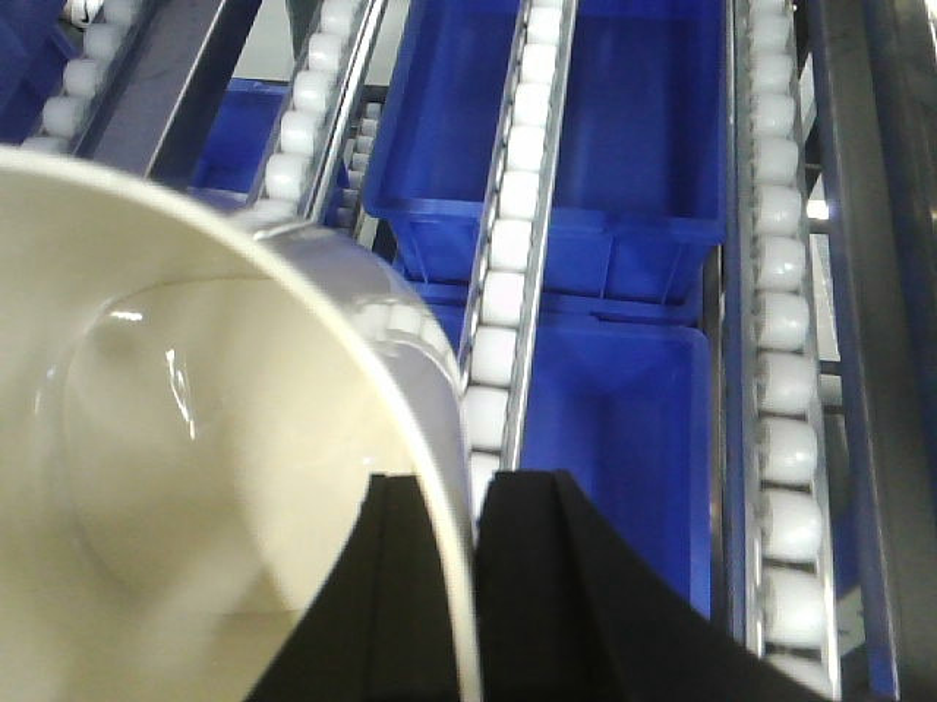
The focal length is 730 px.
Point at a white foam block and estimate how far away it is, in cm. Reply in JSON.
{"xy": [785, 373], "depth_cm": 37.2}
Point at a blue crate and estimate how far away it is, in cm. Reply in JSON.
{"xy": [639, 201], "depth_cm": 77.1}
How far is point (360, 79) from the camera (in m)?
0.528
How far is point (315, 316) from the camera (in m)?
0.158
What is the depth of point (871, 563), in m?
0.338
